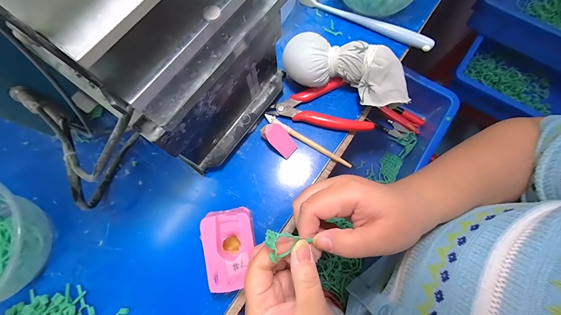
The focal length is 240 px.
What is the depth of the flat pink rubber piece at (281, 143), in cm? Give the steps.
Edges: (265, 125), (293, 152)
True size across the view ~ 4.5 cm
Apparent size = sqrt((293 - 265)**2 + (152 - 125)**2) = 39 px
Depth = focal length * true size / apparent size = 240 * 4.5 / 39 = 27.7 cm
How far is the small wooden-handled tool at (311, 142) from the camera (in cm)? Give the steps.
Edges: (264, 114), (351, 167)
True size across the view ~ 11.8 cm
Apparent size = sqrt((351 - 264)**2 + (167 - 114)**2) = 102 px
Depth = focal length * true size / apparent size = 240 * 11.8 / 102 = 27.8 cm
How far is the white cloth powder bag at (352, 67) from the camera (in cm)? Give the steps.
Edges: (282, 58), (406, 81)
True size across the view ~ 14.4 cm
Apparent size = sqrt((406 - 282)**2 + (81 - 58)**2) = 126 px
Depth = focal length * true size / apparent size = 240 * 14.4 / 126 = 27.4 cm
